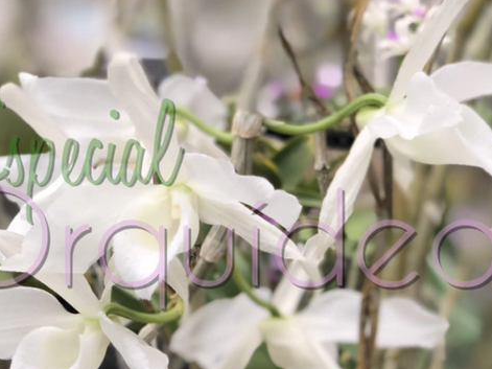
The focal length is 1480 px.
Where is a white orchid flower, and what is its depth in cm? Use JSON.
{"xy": [138, 201], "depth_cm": 35.2}
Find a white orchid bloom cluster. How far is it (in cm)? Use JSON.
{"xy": [179, 217], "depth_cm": 35.5}
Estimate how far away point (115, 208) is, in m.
0.353
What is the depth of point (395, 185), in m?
0.440
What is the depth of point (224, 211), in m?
0.349
